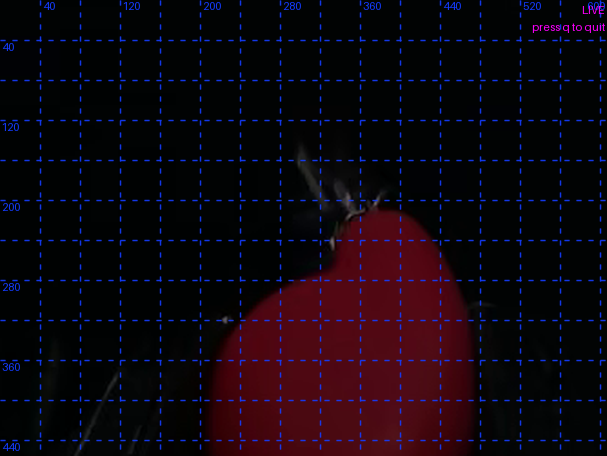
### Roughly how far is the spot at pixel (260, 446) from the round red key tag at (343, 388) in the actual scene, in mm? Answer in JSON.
{"answer_mm": 10}

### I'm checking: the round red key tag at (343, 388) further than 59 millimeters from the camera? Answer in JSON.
{"answer": true}

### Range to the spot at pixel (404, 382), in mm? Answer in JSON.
{"answer_mm": 76}

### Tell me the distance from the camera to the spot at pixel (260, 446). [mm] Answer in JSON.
{"answer_mm": 74}

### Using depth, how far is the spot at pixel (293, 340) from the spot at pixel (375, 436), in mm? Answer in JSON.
{"answer_mm": 15}

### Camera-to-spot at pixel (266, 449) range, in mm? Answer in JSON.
{"answer_mm": 74}

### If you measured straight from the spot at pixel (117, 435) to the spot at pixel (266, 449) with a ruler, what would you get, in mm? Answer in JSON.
{"answer_mm": 16}

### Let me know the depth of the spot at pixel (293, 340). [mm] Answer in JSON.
{"answer_mm": 81}

